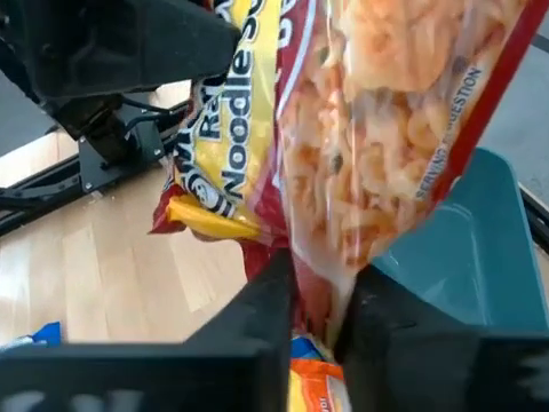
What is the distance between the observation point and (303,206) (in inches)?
3.08

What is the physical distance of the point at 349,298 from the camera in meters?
0.078

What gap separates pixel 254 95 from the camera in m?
0.106

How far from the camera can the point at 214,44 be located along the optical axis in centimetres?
11.9

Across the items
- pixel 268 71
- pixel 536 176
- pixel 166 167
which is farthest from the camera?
pixel 536 176

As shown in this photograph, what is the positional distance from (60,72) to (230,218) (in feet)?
0.287

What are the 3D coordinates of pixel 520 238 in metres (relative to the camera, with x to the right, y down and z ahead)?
(0.195, 0.026, 0.293)

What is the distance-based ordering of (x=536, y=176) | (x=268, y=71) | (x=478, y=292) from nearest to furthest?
1. (x=268, y=71)
2. (x=478, y=292)
3. (x=536, y=176)

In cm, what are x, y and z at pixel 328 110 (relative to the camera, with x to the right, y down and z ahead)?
(1.1, -1.9, 7.4)

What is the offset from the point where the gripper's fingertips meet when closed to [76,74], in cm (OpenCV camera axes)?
(-8.5, -6.8, 2.9)

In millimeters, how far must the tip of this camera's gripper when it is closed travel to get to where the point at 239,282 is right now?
315

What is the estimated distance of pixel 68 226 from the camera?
1.708 feet

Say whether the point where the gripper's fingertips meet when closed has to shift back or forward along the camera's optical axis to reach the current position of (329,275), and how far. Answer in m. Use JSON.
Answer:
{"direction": "back", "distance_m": 0.029}

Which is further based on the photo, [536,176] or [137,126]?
[536,176]

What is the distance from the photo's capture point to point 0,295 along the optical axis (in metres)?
0.472

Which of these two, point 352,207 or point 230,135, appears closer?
point 352,207

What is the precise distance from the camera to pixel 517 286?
0.289 meters

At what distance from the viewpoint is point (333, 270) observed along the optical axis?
0.261 feet

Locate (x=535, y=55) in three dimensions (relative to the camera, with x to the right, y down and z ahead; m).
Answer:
(1.166, -0.671, 1.647)

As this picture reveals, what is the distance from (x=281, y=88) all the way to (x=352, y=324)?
51mm

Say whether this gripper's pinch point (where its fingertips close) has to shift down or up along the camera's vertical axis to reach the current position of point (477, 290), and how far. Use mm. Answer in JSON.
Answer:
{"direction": "down", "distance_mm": 59}

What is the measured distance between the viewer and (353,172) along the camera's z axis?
2.92 inches

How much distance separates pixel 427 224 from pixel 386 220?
13.78 inches

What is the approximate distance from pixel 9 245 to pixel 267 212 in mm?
564

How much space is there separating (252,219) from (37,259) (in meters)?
0.502

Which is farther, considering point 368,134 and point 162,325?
point 162,325
